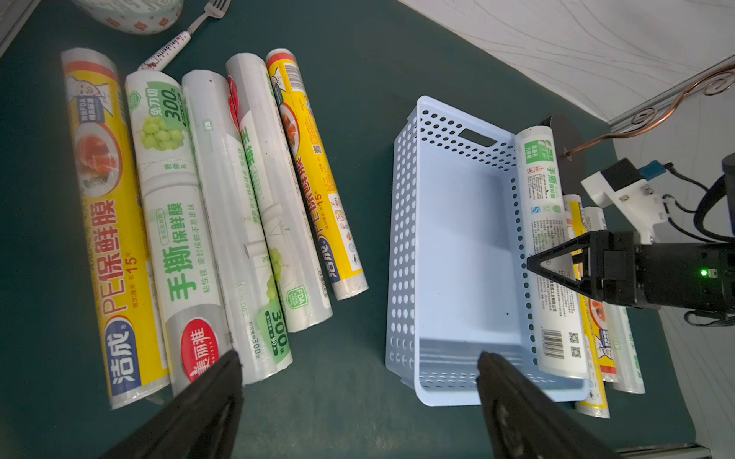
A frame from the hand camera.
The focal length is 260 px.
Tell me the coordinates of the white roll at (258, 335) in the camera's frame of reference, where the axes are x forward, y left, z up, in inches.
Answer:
[8.9, 3.7, -3.6]
